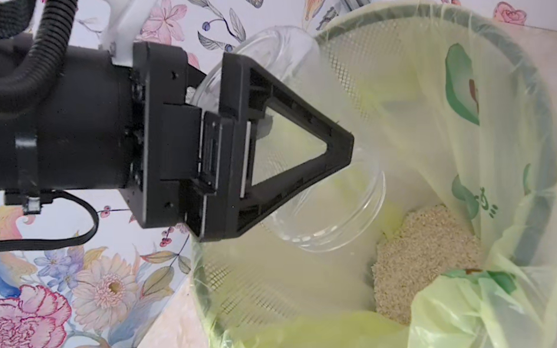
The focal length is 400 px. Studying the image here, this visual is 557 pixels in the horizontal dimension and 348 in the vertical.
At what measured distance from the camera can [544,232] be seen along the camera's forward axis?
15.0cm

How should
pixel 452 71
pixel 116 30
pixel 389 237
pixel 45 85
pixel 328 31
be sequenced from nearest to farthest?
pixel 45 85
pixel 116 30
pixel 452 71
pixel 328 31
pixel 389 237

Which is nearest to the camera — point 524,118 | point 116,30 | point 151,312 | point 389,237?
point 116,30

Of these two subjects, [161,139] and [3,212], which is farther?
[3,212]

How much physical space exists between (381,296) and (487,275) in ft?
0.92

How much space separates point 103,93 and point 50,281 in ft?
1.90

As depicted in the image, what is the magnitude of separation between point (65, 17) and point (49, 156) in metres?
0.05

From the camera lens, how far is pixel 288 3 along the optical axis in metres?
0.67

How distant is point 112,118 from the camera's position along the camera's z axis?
150 millimetres

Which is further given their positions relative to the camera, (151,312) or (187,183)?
(151,312)

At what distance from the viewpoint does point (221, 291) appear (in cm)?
25.9

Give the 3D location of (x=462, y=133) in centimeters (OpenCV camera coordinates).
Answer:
(13.4, -2.7, 27.9)

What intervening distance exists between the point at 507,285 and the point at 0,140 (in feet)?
0.60

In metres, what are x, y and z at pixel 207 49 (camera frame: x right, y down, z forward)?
(-0.103, -0.171, 0.620)

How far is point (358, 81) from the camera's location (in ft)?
1.00

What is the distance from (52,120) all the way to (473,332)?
17.0 centimetres

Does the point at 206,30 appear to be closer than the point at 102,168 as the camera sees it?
No

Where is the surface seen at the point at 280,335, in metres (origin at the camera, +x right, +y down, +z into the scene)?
(0.002, 0.087, 0.222)

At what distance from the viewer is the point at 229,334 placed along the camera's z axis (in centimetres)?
22.5

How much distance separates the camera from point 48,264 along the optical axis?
24.00 inches

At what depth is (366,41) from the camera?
28.3 centimetres

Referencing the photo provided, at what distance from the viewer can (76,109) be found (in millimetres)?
145
